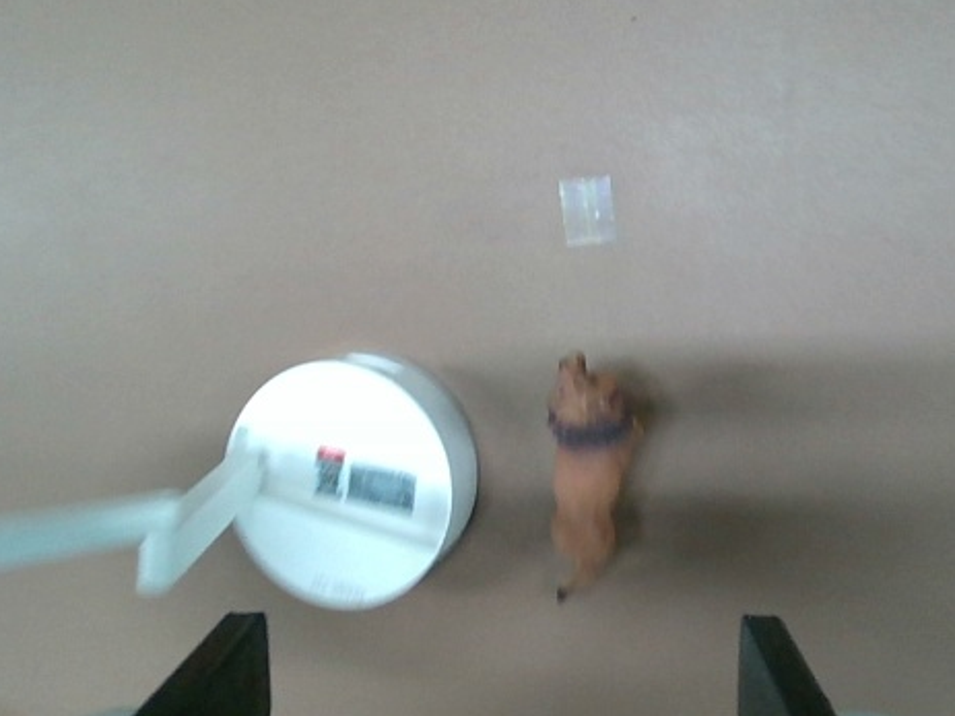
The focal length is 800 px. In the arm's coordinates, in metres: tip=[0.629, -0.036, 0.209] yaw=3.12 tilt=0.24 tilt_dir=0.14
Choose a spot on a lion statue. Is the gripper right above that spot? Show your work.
Lion statue: at (590, 469)
Where the gripper would land: (623, 439)
Gap right in the image: about -0.014 m
Gap up in the image: about -0.012 m
Image right, in the arm's axes = (cos(yaw), sin(yaw)) = (cos(3.12), sin(3.12)) = (-1.000, 0.022)
Image up, in the arm's axes = (-sin(yaw), cos(yaw)) = (-0.022, -1.000)
Move = gap right * image right + gap up * image up = -0.014 * (-1.000, 0.022) + (-0.012) * (-0.022, -1.000) = (0.014, 0.012) m
Goal = tip + move = (0.629, -0.036) + (0.014, 0.012) = (0.643, -0.024) m
Length of the move = sqrt(0.014^2 + 0.012^2) = 0.018 m
Lined up (within 0.02 m)? 0.018 < 0.02, so yes
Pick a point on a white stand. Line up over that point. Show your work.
White stand: at (355, 483)
Where the gripper would land: (623, 439)
Gap right in the image: about -0.131 m
Gap up in the image: about -0.034 m
Image right, in the arm's axes = (cos(yaw), sin(yaw)) = (cos(3.12), sin(3.12)) = (-1.000, 0.022)
Image up, in the arm's axes = (-sin(yaw), cos(yaw)) = (-0.022, -1.000)
Move = gap right * image right + gap up * image up = -0.131 * (-1.000, 0.022) + (-0.034) * (-0.022, -1.000) = (0.132, 0.031) m
Goal = tip + move = (0.629, -0.036) + (0.132, 0.031) = (0.761, -0.005) m
Length of the move = sqrt(0.132^2 + 0.031^2) = 0.136 m
Lined up before moving (within 0.02 m)? 0.136 >= 0.02, so no
